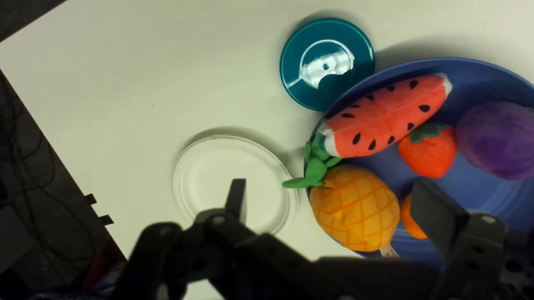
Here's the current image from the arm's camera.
Question: The watermelon slice seen at column 388, row 114 less wide than 7 centimeters?
Answer: yes

Question: Please estimate the real-world length of the watermelon slice seen at column 388, row 114, taking its longest visible dimension. A rough figure will do. Use a full sentence.
Answer: Along its longest axis, the watermelon slice seen at column 388, row 114 measures 13 centimeters.

Question: how far apart the purple toy seen at column 498, row 139 and the teal lid seen at column 327, row 64
A rough figure will do. Use a full sentence.
Answer: The distance separating the purple toy seen at column 498, row 139 and the teal lid seen at column 327, row 64 is roughly 17 centimeters.

Question: I'd like the distance from the camera to the red strawberry seen at column 429, row 150. A rough figure will do. Use a full sentence.
Answer: The red strawberry seen at column 429, row 150 appears at a camera distance of 29 centimeters.

